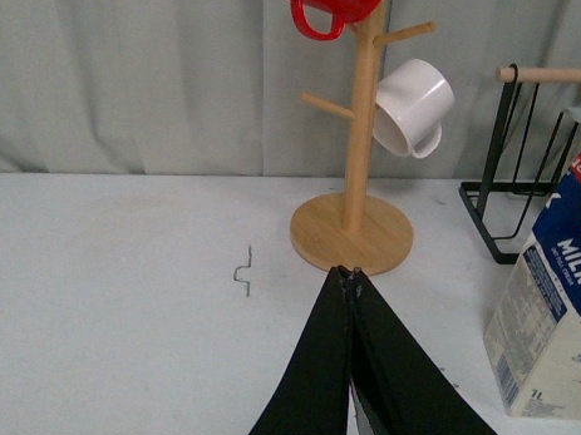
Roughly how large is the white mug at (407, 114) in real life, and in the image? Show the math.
Physical size: about 8.9 cm
Edge pixels: (394, 153), (426, 63)
Apparent size = sqrt((426 - 394)^2 + (153 - 63)^2) = 96 px
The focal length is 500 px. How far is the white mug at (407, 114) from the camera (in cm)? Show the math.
Distance = focal length * physical size / apparent size = 500 * 8.9 / 96 = 46.4 cm
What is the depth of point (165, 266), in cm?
48.0
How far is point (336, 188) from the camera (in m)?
0.602
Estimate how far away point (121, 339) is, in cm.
40.5
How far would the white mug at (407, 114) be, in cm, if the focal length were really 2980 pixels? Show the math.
Distance = focal length * physical size / apparent size = 2980 * 8.9 / 96 = 276.3 cm
